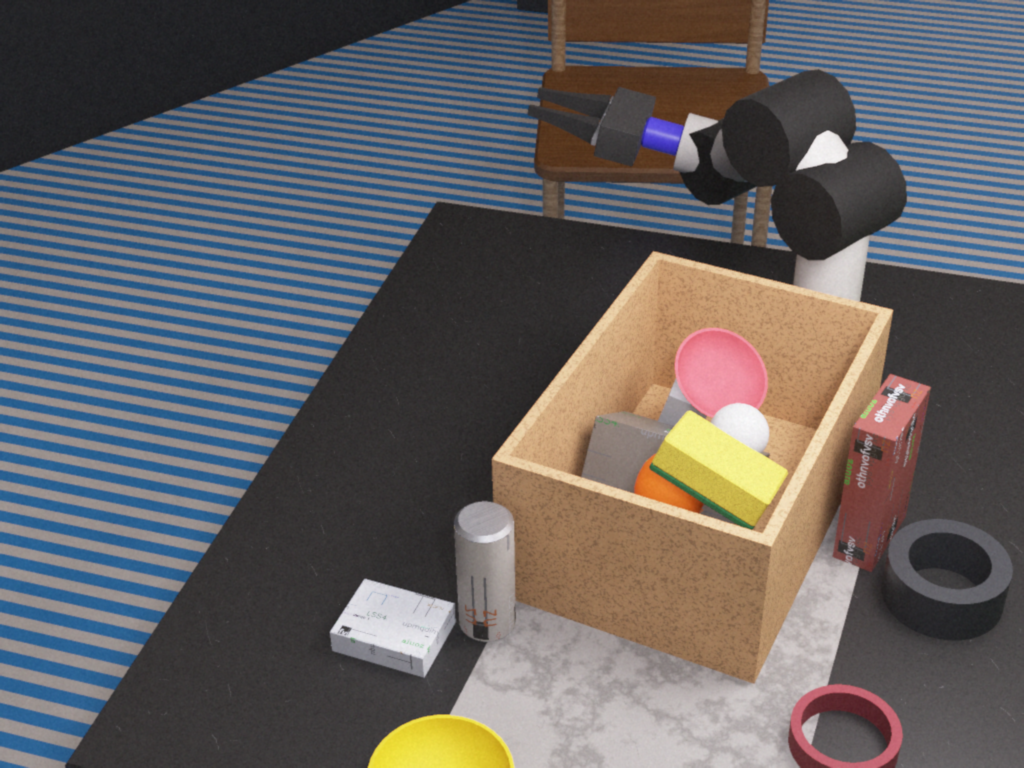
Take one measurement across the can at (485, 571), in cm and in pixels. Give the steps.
Real size ~ 5.1 cm
Opposite edges: (457, 572), (514, 571)
Apparent size = sqrt((514 - 457)**2 + (572 - 571)**2) = 57 px
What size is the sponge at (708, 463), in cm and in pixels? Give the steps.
Real size ~ 10.5 cm
Opposite edges: (666, 437), (769, 502)
Apparent size = sqrt((769 - 666)**2 + (502 - 437)**2) = 122 px
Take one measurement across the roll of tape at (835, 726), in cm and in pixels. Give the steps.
Real size ~ 9.3 cm
Opposite edges: (790, 726), (900, 726)
Apparent size = 900 - 790 = 110 px
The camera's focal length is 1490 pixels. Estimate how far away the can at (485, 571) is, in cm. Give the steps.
Depth = focal length * real size / apparent size = 1490 * 5.1 / 57 = 133.3 cm
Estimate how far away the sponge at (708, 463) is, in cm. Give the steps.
Depth = focal length * real size / apparent size = 1490 * 10.5 / 122 = 128.2 cm
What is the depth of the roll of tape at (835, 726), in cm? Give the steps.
Depth = focal length * real size / apparent size = 1490 * 9.3 / 110 = 126.0 cm
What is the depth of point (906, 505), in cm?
149.3
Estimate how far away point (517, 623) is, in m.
1.402
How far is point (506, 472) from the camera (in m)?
1.330
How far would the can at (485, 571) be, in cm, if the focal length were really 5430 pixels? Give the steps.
Depth = focal length * real size / apparent size = 5430 * 5.1 / 57 = 485.8 cm
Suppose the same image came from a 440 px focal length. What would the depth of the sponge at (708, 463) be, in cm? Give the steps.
Depth = focal length * real size / apparent size = 440 * 10.5 / 122 = 37.9 cm
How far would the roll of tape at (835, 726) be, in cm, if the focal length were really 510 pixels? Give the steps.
Depth = focal length * real size / apparent size = 510 * 9.3 / 110 = 43.1 cm
